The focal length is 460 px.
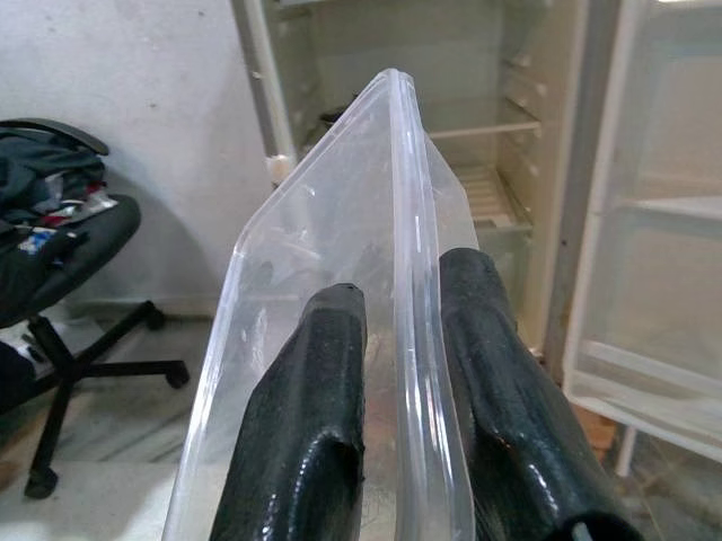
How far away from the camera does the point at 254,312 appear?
0.184 meters

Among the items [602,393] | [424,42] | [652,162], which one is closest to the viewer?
[652,162]

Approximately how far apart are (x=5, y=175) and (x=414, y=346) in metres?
1.160

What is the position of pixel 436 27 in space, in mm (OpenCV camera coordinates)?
(150, -472, 886)

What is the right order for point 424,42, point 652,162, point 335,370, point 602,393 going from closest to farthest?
point 335,370 < point 652,162 < point 602,393 < point 424,42

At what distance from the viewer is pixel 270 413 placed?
0.064 metres

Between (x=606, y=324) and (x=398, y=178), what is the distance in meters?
0.645

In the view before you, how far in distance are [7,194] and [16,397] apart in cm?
41.0

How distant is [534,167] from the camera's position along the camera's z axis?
0.781 metres

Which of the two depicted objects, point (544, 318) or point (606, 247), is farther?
point (544, 318)

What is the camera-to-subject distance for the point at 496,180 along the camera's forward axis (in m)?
0.938

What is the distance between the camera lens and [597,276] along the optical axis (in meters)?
0.609

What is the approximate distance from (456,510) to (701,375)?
731 millimetres

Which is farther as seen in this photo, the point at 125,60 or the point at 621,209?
the point at 125,60

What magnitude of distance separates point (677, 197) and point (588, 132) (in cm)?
14.4

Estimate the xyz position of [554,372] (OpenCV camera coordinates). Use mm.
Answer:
(354, 192, 823)

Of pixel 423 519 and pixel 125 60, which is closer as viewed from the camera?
pixel 423 519

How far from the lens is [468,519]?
65 mm

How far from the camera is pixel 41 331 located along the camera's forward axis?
1.125m

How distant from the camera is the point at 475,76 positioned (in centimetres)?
92.3

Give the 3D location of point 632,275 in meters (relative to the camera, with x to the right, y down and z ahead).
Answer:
(0.364, 0.011, 0.603)

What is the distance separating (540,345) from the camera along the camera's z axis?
0.858 meters

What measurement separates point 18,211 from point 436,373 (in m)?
1.135
